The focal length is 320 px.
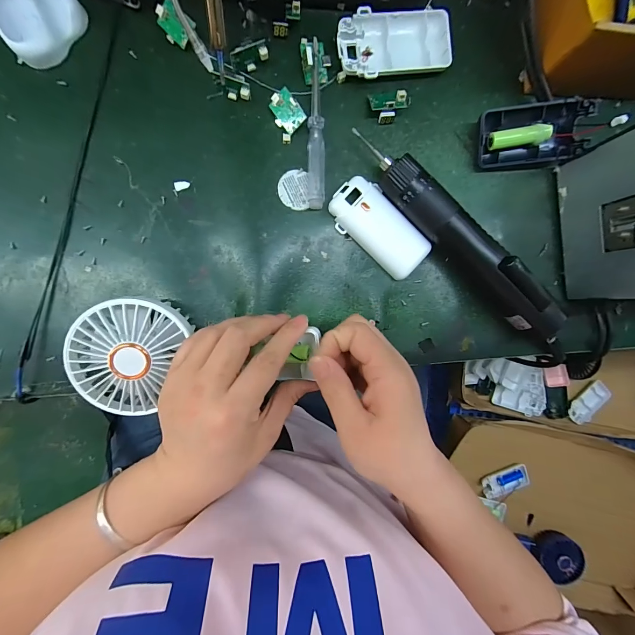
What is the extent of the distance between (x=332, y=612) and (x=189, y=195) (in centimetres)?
30.8

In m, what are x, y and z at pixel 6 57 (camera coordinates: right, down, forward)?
(-0.248, -0.207, 0.256)

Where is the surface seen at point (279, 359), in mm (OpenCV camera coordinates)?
(-25, 28, 212)

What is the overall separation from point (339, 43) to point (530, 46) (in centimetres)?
15.6

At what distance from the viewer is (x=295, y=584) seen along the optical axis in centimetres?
19.0

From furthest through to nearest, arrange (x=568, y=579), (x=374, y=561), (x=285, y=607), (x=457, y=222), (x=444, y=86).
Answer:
(x=568, y=579) > (x=444, y=86) > (x=457, y=222) > (x=374, y=561) > (x=285, y=607)

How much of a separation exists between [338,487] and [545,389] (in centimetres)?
56.3

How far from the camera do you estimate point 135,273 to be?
0.271m

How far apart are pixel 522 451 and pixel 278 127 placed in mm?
845

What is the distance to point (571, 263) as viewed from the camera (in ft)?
0.955

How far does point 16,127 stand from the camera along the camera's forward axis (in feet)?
0.850

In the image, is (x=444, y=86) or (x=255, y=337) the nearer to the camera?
(x=255, y=337)

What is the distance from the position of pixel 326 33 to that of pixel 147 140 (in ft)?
0.577

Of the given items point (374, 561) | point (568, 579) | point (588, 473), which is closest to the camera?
point (374, 561)

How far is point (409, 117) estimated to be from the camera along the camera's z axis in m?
0.285

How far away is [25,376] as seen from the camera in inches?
10.50

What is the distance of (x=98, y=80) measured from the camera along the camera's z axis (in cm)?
26.4

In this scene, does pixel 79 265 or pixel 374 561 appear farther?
pixel 79 265

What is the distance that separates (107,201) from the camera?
268 mm

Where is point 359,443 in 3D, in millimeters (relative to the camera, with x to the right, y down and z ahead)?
(26, 79, 202)

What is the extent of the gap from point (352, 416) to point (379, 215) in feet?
0.546

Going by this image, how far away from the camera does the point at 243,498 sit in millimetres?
242

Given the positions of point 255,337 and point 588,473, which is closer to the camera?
point 255,337
